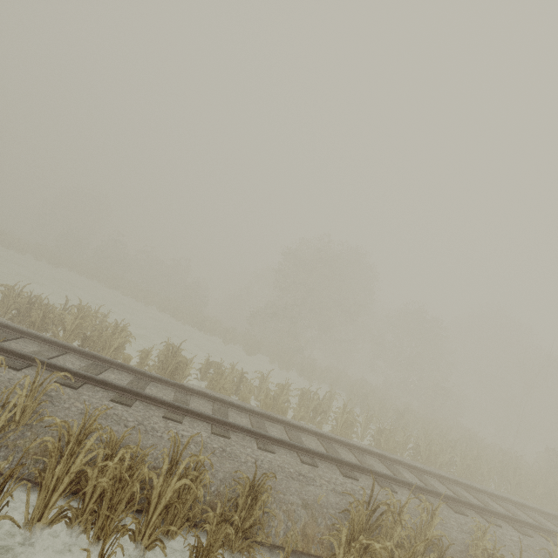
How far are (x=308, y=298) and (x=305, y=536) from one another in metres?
25.3

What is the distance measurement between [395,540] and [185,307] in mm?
29145

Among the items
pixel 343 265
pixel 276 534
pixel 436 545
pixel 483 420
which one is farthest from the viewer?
pixel 483 420

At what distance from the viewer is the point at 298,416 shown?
11.8 meters

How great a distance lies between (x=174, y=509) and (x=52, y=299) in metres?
20.1

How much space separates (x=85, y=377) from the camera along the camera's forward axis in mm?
6672

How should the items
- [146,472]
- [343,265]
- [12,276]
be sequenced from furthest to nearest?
1. [343,265]
2. [12,276]
3. [146,472]

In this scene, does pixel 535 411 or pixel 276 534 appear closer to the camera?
pixel 276 534

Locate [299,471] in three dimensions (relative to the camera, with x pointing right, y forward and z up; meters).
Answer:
(0.50, 6.78, -4.67)

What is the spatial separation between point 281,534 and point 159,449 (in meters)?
2.83

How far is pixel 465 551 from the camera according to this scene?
6.53m

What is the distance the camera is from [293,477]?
656 centimetres

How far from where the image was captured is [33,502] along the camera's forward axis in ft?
14.1

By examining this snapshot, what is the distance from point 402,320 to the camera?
112 ft

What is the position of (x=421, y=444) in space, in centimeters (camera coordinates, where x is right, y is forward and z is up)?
(677, 1324, -784)

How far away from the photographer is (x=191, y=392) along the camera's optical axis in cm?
858

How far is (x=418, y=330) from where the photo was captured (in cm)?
3106

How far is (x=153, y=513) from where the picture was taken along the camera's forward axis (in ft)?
13.9

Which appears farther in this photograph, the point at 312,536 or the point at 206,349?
the point at 206,349

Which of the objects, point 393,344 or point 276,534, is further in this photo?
point 393,344
